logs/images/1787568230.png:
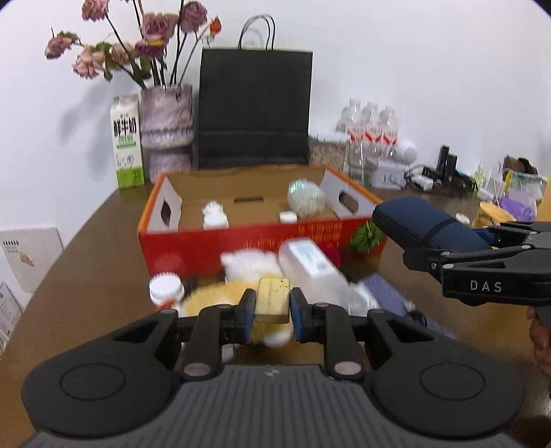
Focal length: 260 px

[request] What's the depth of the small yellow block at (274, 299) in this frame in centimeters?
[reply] That's 15.0 centimeters.
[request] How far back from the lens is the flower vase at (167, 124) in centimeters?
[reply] 50.3 centimeters.
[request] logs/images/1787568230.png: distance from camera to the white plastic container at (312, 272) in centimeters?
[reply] Its depth is about 22.2 centimeters.
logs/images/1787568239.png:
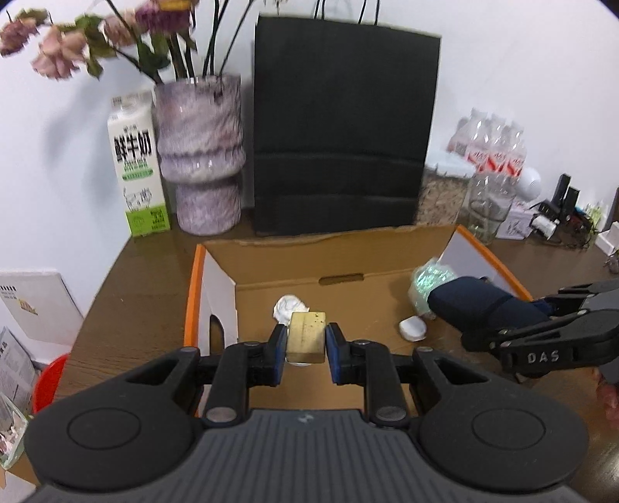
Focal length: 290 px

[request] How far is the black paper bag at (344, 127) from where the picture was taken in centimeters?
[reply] 36.9 centimeters, roughly.
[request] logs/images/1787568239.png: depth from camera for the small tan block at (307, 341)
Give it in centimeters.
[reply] Depth: 15.0 centimeters.
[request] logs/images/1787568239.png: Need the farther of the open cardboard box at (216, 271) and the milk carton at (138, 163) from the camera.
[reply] I'd go with the milk carton.
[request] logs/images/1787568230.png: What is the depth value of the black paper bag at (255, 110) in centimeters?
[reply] Roughly 53.8 centimeters.
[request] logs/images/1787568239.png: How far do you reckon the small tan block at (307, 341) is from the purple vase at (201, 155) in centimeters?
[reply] It's about 30.9 centimeters.
